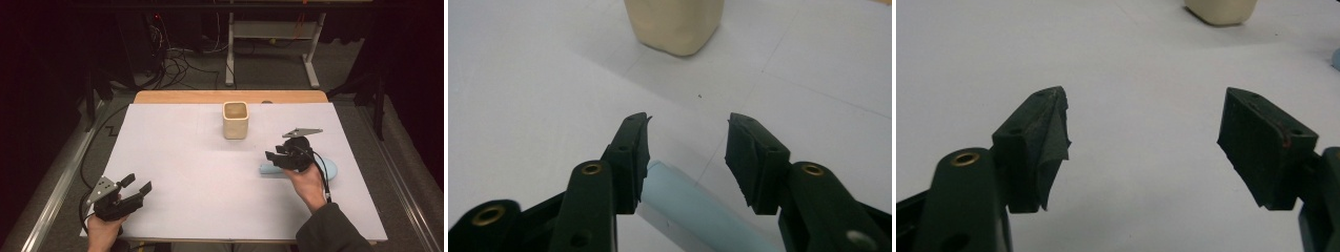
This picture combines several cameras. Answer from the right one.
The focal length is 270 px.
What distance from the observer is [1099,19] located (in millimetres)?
318

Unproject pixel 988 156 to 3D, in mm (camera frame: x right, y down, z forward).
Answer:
(-35, 8, 74)

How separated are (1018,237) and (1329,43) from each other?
47.4cm

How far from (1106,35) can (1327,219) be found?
26.5 centimetres

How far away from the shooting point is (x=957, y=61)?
220 mm

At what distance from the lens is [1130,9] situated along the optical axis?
354 mm

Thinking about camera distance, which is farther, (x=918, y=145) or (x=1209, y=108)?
(x=1209, y=108)

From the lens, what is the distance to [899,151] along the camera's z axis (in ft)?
0.507

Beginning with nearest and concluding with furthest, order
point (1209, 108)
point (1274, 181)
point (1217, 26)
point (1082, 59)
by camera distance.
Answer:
point (1274, 181)
point (1209, 108)
point (1082, 59)
point (1217, 26)

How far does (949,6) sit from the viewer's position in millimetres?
284

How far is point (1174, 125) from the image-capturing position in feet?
0.666

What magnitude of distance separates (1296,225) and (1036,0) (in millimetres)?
349

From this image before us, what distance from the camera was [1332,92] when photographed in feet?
0.906

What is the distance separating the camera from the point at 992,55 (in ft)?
0.765

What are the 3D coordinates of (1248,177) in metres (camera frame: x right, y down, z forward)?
(0.046, 0.018, 0.091)

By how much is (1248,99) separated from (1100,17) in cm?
26.7

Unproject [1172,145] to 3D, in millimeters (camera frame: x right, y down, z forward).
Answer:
(40, 14, 188)

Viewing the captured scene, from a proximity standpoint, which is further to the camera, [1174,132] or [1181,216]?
[1174,132]

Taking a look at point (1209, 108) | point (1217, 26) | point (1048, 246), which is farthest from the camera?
point (1217, 26)

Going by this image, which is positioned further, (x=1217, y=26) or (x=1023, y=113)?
(x=1217, y=26)

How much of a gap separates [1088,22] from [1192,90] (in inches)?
5.91

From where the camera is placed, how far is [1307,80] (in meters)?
0.287

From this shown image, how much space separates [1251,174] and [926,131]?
182 millimetres
